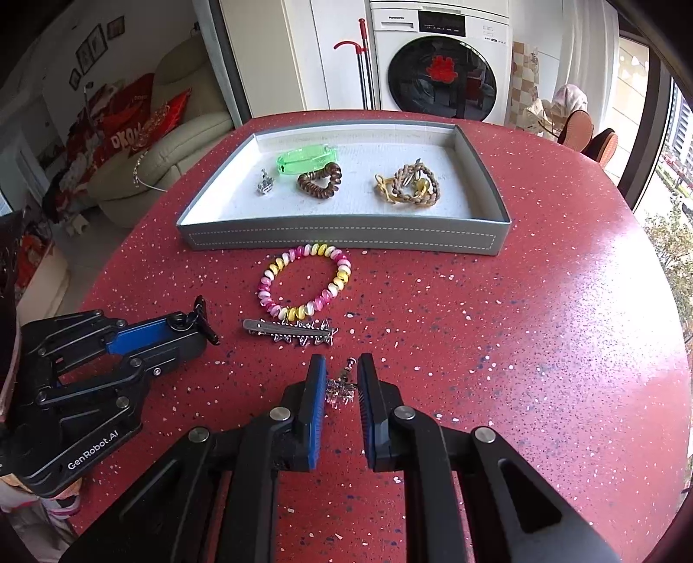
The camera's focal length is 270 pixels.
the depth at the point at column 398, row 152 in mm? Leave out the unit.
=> 296
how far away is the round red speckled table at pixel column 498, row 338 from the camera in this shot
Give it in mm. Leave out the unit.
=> 155
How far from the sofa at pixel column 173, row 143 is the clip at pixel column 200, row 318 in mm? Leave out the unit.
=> 1016
